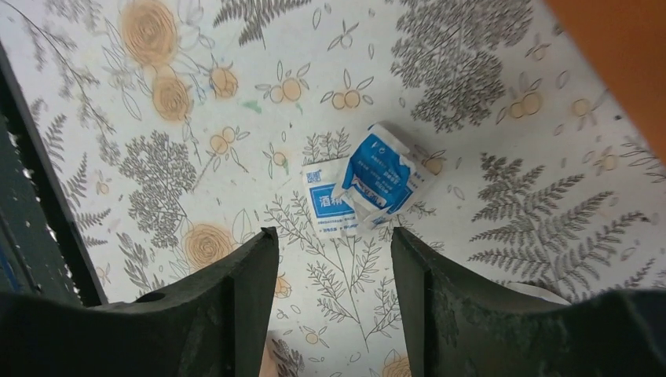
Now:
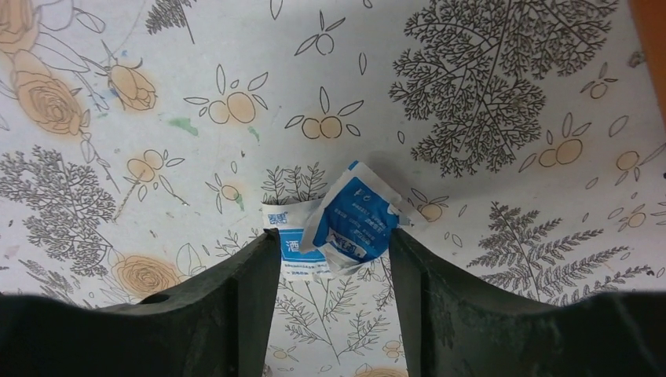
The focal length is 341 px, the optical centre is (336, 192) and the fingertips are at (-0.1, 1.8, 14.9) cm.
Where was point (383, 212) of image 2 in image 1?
[397, 164]
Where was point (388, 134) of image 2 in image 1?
[392, 101]
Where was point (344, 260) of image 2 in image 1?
[368, 209]
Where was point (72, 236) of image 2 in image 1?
[159, 208]
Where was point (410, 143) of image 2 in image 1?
[409, 106]
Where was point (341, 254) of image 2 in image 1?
[366, 201]
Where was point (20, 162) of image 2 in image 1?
[141, 144]
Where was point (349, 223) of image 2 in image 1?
[370, 175]
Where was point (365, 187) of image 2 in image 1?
[379, 140]
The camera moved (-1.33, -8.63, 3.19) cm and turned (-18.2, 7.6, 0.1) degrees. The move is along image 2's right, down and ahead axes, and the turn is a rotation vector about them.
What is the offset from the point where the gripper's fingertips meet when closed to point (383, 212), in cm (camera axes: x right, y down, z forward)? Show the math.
Match in image 1: (397, 164)
Lens distortion: small
With the camera's turn undone = (397, 164) rotated by (18.2, -7.6, -0.1) degrees = (354, 49)
Shift in y = 49 - 212 = -163 px
Pixels from centre = 49 - 192 = -143 px
Depth = (focal length * move down - pixels from centre * move ahead) / shift = (341 * (-8.63) - (-143) * 3.19) / (-163) = (-2942.83 - (-456.17)) / (-163) = -2486.66 / (-163) = 15.3 cm
Right of the camera = (x - centre x) * depth / focal length = (383 - 336) * 15.3 / 341 = 2.1 cm
Down from the camera = (y - centre y) * depth / focal length = (212 - 192) * 15.3 / 341 = 0.9 cm
From the fingertips = (right, down, depth) - fingertips = (2.1, 0.9, 15.3) - (-0.1, 1.8, 14.9) = (2.2, -0.9, 0.4) cm
Is that point where the fingertips would close? maybe
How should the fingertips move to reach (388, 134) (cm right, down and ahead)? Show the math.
Match in image 1: (392, 101)
Lens distortion: small
With the camera's turn undone = (392, 101) rotated by (18.2, -7.6, -0.1) degrees = (351, -28)
Shift in y = -28 - 134 = -162 px
Pixels from centre = -28 - 192 = -220 px
Depth = (focal length * move down - pixels from centre * move ahead) / shift = (341 * (-8.63) - (-220) * 3.19) / (-162) = (-2942.83 - (-701.8)) / (-162) = -2241.03 / (-162) = 13.8 cm
Right of the camera = (x - centre x) * depth / focal length = (388 - 336) * 13.8 / 341 = 2.1 cm
Down from the camera = (y - centre y) * depth / focal length = (134 - 192) * 13.8 / 341 = -2.3 cm
From the fingertips = (right, down, depth) - fingertips = (2.1, -2.3, 13.8) - (-0.1, 1.8, 14.9) = (2.2, -4.1, -1.1) cm
Is that point where the fingertips would close? no
